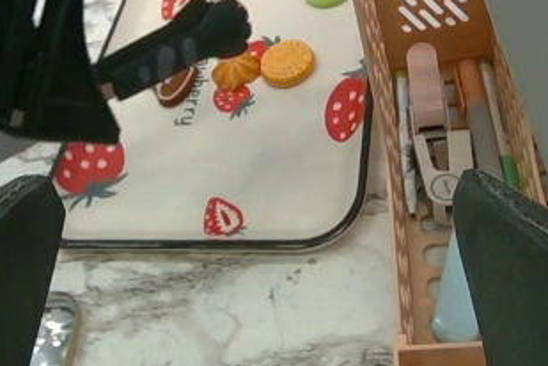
vertically in the picture, does the white strawberry tray at (258, 167) go down or up to reach the small orange cookie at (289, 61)?
up
Would the small orange cookie turn out narrow enough for fingers spreading to 4 inches?
yes
